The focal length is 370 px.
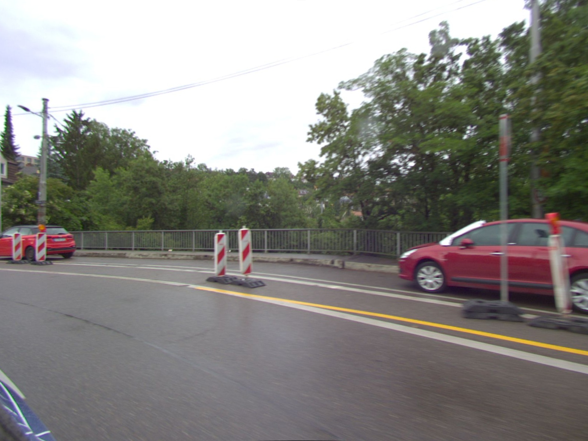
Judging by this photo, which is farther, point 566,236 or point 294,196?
point 294,196

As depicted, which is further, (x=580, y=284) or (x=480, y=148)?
(x=480, y=148)

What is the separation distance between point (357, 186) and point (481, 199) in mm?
4060

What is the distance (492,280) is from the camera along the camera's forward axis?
21.2ft

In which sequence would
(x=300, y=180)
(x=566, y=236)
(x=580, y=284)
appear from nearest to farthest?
(x=566, y=236), (x=580, y=284), (x=300, y=180)

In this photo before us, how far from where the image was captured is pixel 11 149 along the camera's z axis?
5324 cm

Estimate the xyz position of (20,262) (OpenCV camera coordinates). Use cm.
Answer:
(-1055, 158, 1443)

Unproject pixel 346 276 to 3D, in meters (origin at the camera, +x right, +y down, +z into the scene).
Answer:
(1.39, 1.43, 9.60)

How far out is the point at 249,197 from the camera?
4153cm

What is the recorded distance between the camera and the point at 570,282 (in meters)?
5.76

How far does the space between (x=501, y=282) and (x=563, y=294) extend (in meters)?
0.89

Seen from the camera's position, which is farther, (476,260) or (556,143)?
(556,143)

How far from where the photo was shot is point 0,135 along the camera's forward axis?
52692mm

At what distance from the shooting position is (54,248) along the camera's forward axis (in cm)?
1562

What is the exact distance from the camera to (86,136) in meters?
62.1

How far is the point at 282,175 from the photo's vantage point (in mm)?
46762

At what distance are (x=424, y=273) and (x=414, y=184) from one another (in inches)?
215

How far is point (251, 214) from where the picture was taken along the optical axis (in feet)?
132

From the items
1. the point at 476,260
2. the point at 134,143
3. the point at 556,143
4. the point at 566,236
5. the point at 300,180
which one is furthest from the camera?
the point at 134,143

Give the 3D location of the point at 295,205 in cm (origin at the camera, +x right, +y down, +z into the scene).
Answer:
(27, -193, 4721)

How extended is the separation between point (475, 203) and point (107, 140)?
69739mm

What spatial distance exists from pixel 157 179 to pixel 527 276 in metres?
38.1

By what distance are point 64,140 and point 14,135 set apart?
9.03m
